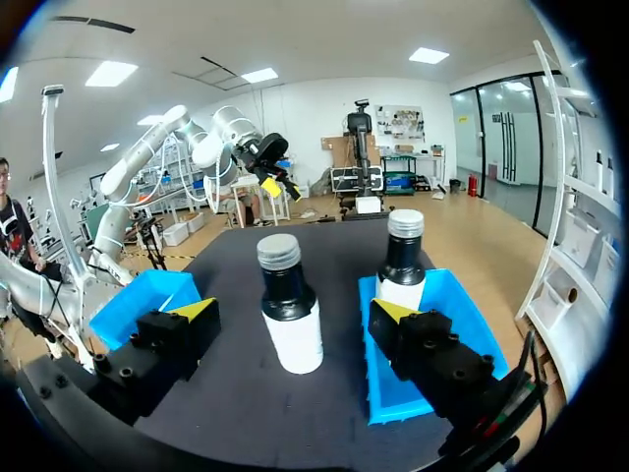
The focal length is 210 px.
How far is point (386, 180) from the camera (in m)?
3.716
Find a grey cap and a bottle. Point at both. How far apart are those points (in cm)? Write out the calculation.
Grey cap: pixel (278, 250), depth ≈ 18.2 cm
Bottle: pixel (289, 300), depth ≈ 19.7 cm
Difference in the image plane ≈ 5.2 cm
Depth difference = 19.7 − 18.2 = 1.5 cm
Total distance = √(difference in the image plane² + depth difference²) = √(5.2² + 1.5²) = 5.4 cm
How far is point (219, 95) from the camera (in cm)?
353.2
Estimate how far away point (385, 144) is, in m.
3.863
